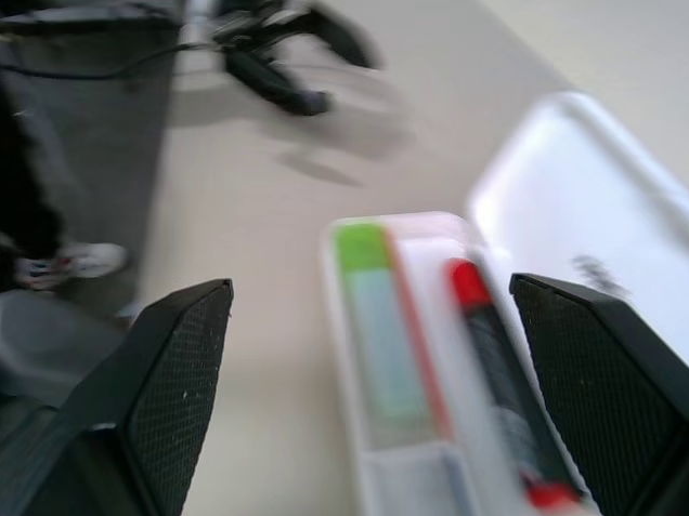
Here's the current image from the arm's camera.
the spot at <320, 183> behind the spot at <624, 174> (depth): 12.0 centimetres.
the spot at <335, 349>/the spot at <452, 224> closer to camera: The spot at <335, 349>.
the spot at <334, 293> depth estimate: 24.8 centimetres.
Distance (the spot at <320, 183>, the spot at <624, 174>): 19.1 centimetres.
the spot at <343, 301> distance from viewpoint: 24.4 centimetres.
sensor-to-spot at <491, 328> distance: 22.7 centimetres.
